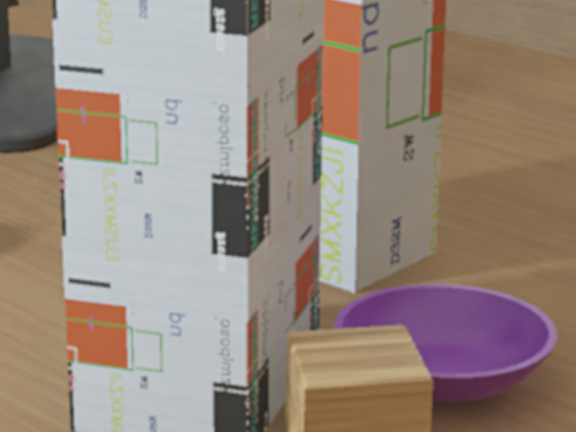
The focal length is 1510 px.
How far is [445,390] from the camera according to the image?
55.5 centimetres

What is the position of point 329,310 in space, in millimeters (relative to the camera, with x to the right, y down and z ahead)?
(18, 41, 659)

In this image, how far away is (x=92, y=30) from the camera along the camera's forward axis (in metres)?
0.501

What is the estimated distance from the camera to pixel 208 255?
0.516m

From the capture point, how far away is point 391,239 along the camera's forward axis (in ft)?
2.262

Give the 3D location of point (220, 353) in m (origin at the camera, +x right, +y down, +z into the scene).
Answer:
(-0.023, 0.048, 0.527)

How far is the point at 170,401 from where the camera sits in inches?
21.26

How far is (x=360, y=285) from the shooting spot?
26.71 inches

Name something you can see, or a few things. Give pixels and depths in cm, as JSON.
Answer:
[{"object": "bowl", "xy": [461, 336], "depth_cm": 62.0}, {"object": "cube", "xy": [358, 412], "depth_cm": 50.3}]

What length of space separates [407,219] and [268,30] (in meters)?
0.209

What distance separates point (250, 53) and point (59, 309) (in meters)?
0.212

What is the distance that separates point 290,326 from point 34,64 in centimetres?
48.7

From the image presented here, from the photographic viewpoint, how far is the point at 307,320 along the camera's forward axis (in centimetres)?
59.7

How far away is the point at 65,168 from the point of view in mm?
521
